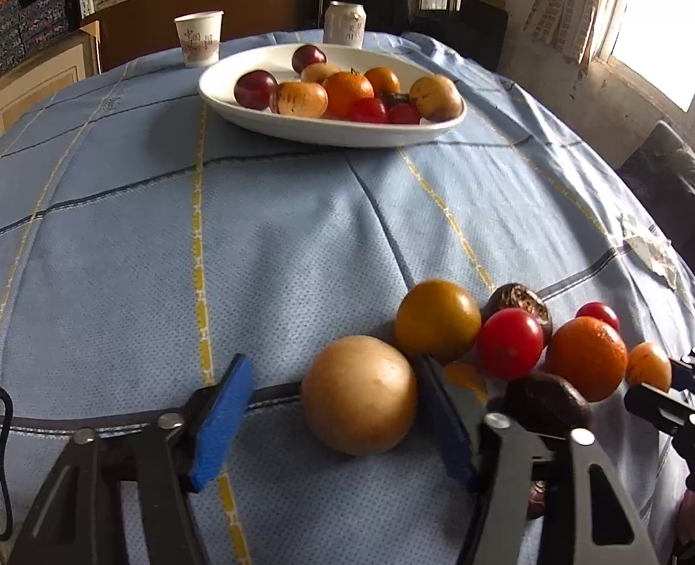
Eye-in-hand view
camera proximity the drink can at <345, 24> vs the paper cup at <197, 38>	paper cup
farther item, the white oval bowl at <337, 131> vs the tan round fruit at <360, 394>	white oval bowl
closer to camera (the point at <182, 258> vs the point at <583, 409>)	point at <583, 409>
point-to-point distance the drink can at <345, 24>–the white oval bowl at <337, 131> (millimeters)	349
